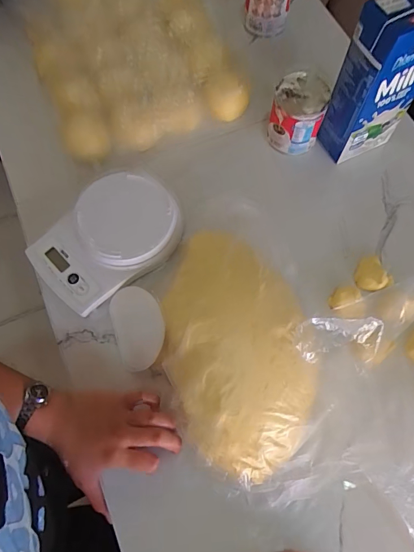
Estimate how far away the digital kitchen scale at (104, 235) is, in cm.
48.4
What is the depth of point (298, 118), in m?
0.490
